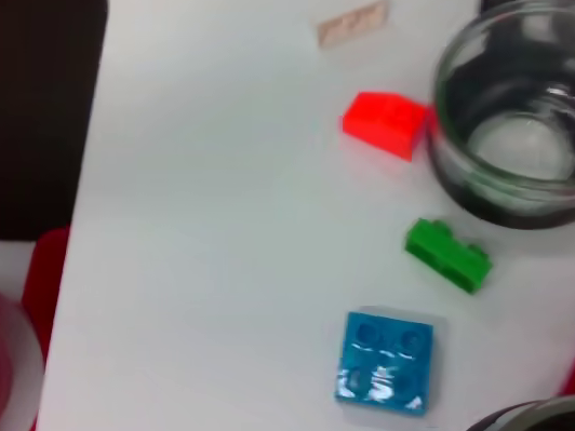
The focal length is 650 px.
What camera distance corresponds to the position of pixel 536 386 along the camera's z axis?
0.763 ft

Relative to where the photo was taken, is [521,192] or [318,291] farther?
[318,291]

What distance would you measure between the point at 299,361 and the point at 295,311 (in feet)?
0.062

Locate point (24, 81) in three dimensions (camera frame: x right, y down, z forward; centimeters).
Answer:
(-31.1, -15.9, 77.4)

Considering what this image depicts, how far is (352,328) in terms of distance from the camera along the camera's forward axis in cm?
23.7

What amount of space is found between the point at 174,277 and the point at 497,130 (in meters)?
0.144

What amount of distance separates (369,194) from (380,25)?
8.3 centimetres

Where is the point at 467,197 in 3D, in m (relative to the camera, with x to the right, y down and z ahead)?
(0.065, -0.007, 0.240)

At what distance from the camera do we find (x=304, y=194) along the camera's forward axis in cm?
27.0

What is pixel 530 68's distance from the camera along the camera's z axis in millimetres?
253

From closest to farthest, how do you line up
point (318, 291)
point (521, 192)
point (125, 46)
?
point (521, 192) < point (318, 291) < point (125, 46)

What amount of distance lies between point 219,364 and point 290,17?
0.525ft

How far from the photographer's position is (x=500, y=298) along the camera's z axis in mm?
245

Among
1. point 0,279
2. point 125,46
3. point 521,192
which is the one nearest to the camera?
point 521,192

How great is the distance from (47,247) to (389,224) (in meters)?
0.568

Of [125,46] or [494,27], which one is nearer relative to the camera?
[494,27]

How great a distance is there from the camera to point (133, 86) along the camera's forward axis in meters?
0.301

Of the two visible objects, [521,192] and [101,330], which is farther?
[101,330]

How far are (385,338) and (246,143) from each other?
103 mm

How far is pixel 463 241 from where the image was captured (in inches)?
10.01

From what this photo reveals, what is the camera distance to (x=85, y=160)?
0.290 metres

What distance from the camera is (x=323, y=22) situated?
0.283 m

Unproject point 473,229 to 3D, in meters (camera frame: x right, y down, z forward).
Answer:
(0.072, 0.005, 0.256)
